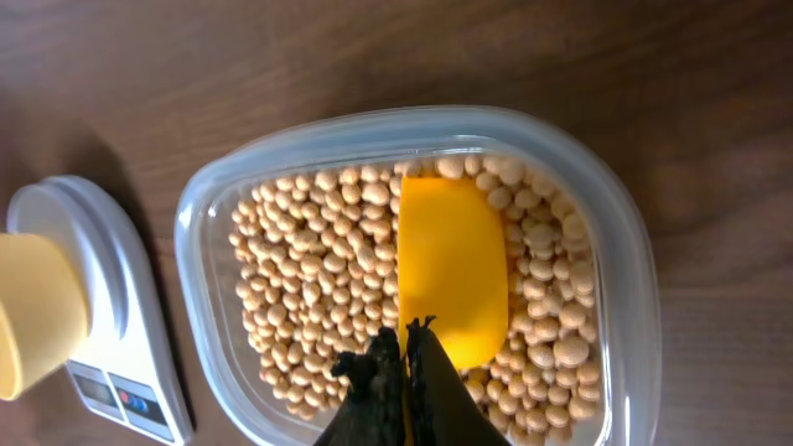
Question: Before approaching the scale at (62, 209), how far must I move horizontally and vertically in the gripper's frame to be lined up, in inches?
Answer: Left by 9.0 inches and down by 1.4 inches

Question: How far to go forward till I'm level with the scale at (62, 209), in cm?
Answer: 18.0 centimeters

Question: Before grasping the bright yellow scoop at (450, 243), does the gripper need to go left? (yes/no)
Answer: No

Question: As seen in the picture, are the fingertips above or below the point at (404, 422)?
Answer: Above

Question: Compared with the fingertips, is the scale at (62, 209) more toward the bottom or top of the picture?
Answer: Top

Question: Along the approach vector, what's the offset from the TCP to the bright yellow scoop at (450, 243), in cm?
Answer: 2.9 centimeters

